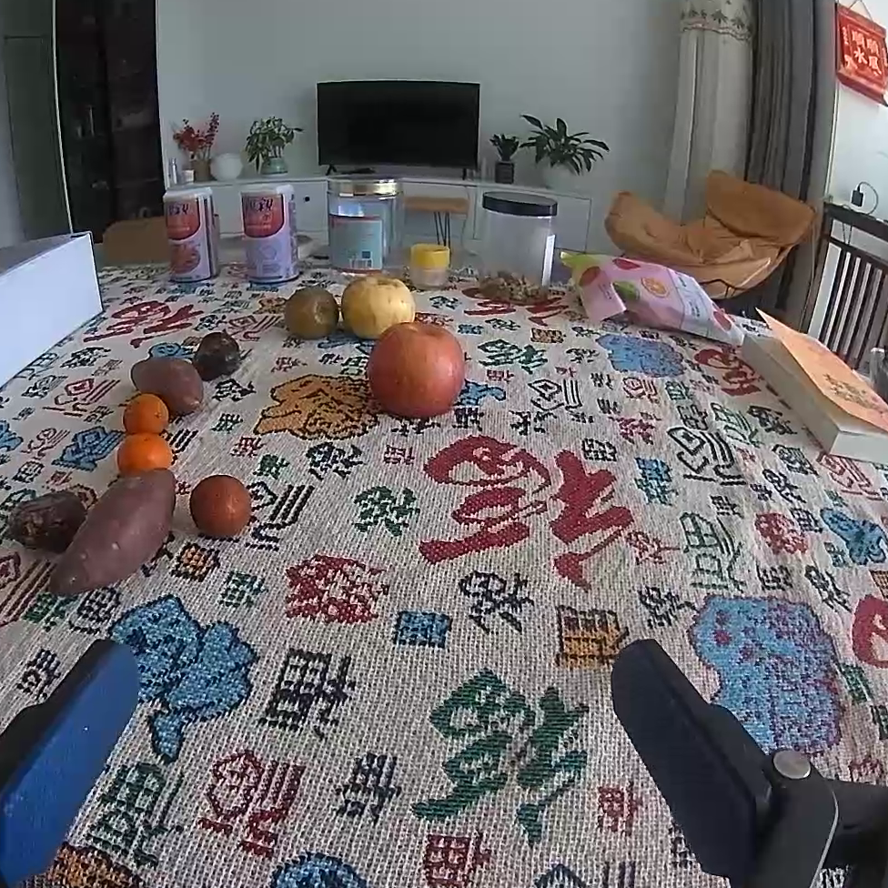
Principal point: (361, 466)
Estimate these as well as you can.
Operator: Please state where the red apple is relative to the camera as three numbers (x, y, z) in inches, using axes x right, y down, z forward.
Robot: (1.1, -2.9, 13.5)
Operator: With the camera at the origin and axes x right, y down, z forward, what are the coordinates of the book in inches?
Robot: (15.1, -2.5, 13.2)
